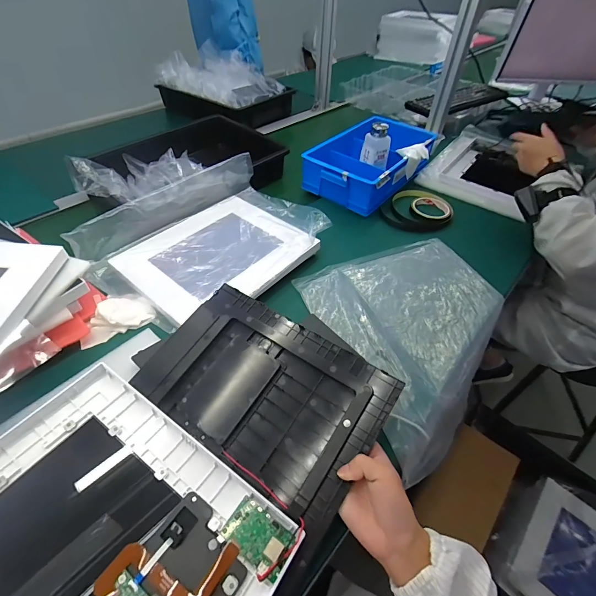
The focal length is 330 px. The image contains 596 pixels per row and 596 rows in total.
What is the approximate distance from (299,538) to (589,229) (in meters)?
0.669

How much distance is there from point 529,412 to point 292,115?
1.298 m

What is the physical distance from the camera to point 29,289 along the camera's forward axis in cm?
42.7

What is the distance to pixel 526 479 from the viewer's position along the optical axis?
0.921 m

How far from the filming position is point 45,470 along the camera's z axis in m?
0.660

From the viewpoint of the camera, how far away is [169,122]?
120.3 cm

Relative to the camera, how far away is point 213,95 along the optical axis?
3.246 feet

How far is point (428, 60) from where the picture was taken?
5.092 feet

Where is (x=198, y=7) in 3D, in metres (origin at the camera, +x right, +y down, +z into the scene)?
(-0.396, -1.157, 1.320)

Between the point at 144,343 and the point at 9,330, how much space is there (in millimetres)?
154

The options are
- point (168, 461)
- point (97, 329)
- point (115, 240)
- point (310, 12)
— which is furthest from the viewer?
point (310, 12)

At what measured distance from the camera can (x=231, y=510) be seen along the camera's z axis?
327mm

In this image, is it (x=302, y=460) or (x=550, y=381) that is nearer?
(x=302, y=460)

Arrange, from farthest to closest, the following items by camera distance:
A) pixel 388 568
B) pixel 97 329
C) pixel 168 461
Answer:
1. pixel 97 329
2. pixel 168 461
3. pixel 388 568

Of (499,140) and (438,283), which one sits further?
(499,140)

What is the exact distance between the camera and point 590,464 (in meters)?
1.092

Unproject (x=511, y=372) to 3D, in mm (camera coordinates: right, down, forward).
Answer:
(701, 244, 1086)

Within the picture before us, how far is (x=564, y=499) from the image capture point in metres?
0.850

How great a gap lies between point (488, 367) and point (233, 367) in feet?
3.340

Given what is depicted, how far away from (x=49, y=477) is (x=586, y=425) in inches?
55.31

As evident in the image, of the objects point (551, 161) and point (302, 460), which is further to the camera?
point (551, 161)

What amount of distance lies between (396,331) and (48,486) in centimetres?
73.5

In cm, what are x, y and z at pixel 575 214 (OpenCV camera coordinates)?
(48.6, -14.6, 58.0)
